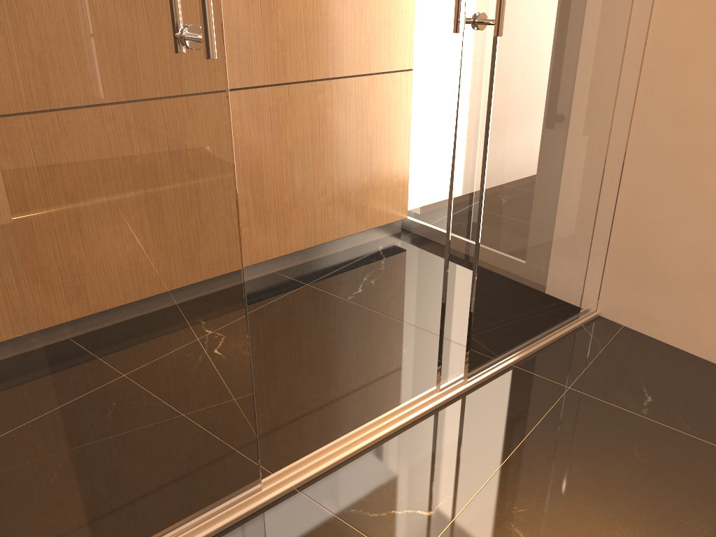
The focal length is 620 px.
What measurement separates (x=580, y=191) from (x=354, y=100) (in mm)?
1259

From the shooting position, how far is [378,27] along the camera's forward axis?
3.03 metres

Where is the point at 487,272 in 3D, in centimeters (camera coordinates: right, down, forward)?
(44, 1, 211)

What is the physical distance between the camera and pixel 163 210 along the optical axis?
1.31 meters

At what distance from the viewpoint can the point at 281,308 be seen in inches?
111

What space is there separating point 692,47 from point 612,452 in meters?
1.43

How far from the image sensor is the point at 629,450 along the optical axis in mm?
1972

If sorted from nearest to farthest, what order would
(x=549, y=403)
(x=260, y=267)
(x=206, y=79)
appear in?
(x=206, y=79), (x=549, y=403), (x=260, y=267)

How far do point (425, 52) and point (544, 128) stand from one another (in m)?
1.38

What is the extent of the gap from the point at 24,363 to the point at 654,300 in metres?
2.30

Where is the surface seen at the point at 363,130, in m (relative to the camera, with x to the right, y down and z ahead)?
(0.03, -0.71, 3.18)

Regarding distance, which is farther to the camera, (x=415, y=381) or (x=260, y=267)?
(x=260, y=267)

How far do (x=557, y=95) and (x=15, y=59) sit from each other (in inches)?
63.0

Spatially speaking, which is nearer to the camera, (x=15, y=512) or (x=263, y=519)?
(x=15, y=512)

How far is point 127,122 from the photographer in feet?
3.96

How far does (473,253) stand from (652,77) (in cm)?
100

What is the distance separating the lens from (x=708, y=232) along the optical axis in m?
2.31

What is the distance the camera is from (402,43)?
316 centimetres

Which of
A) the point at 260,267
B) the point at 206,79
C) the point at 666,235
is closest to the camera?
the point at 206,79

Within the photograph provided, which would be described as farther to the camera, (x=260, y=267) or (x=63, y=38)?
(x=260, y=267)

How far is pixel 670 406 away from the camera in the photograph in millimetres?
2176

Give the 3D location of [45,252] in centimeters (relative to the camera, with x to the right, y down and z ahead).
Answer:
(-60, -3, 119)

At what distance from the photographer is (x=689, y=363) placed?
7.94 feet
